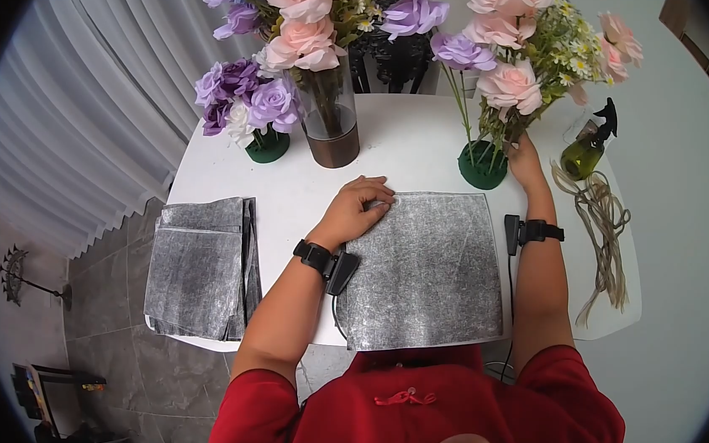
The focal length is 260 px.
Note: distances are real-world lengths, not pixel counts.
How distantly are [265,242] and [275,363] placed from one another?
0.743 ft

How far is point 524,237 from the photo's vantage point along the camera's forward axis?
0.369m

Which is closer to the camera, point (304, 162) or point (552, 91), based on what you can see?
point (552, 91)

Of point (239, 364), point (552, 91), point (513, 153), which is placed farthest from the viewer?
point (513, 153)

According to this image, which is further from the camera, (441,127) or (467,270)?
(441,127)

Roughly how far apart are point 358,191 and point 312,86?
0.179m

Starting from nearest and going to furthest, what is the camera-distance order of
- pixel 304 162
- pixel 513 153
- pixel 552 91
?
pixel 552 91 → pixel 513 153 → pixel 304 162

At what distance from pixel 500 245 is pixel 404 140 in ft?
0.930

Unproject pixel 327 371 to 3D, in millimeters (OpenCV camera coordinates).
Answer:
(-128, 671, 1020)

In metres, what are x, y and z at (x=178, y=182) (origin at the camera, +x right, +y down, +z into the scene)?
(-0.447, -0.097, 0.539)

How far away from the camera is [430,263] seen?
1.366 feet

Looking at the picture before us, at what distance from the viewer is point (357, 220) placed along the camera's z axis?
40.4 centimetres

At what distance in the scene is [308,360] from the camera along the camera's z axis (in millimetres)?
1027

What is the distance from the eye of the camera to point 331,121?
421 mm

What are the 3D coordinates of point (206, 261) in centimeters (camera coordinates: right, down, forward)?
(-29.0, 7.7, 44.3)

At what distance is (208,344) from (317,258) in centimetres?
27.7

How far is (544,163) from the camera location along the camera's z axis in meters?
0.467

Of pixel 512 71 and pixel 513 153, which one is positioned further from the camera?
pixel 513 153

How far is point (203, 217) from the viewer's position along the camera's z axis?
480 mm

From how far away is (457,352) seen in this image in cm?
45.6

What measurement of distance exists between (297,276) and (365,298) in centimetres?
11.4

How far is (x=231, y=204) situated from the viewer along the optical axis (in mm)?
473

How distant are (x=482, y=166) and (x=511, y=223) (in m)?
0.122
